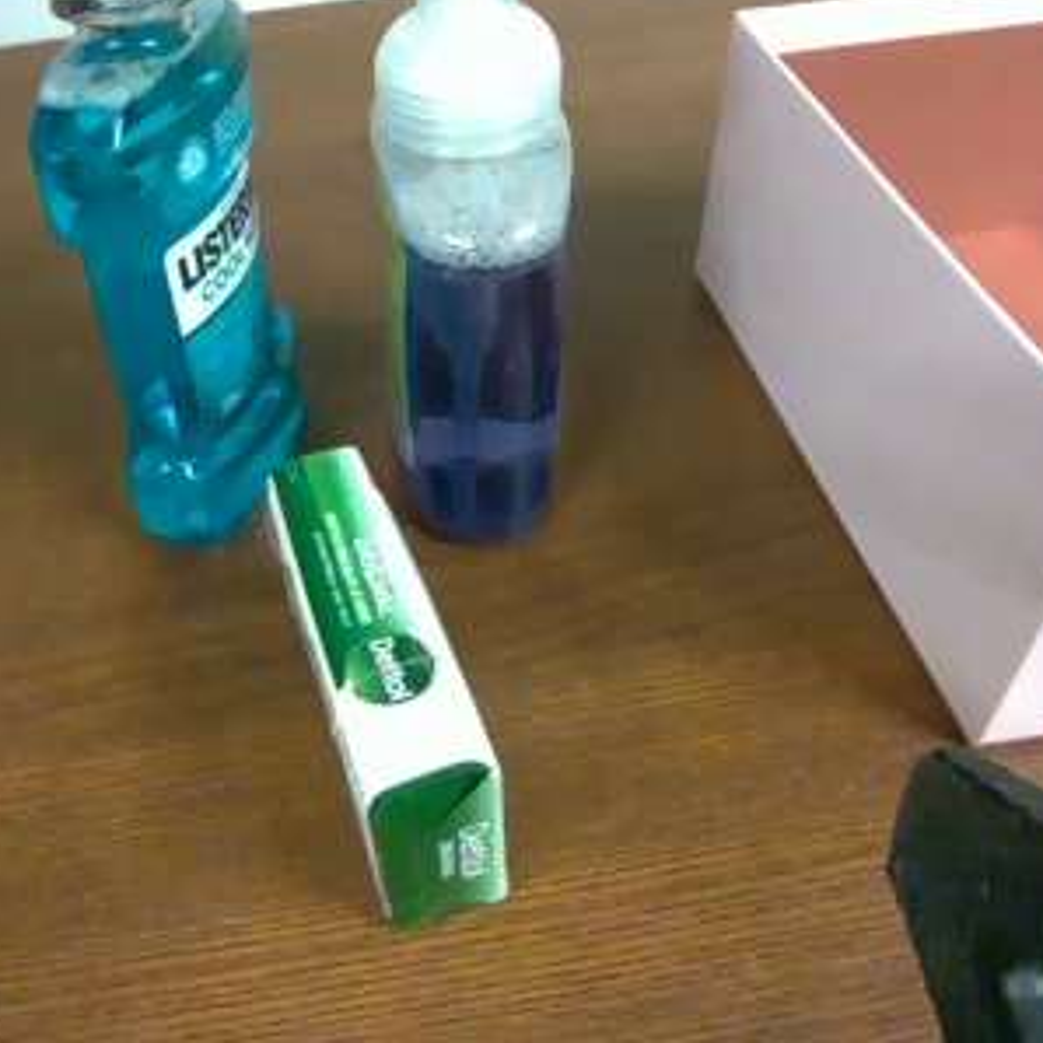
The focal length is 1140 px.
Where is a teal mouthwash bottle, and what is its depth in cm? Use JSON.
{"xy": [141, 134], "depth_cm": 23.6}
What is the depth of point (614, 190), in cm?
44.1
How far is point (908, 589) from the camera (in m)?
0.275
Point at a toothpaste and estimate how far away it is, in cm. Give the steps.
Pixel: (376, 642)
Endpoints: (323, 451), (461, 906)
Span in pixels = sqrt((461 - 323)**2 + (906 - 451)**2) = 475 px
Real span ~ 10.0 cm
Distance = focal length * real span / span in pixels = 1140 * 10.0 / 475 = 24.0 cm
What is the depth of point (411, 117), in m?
0.245
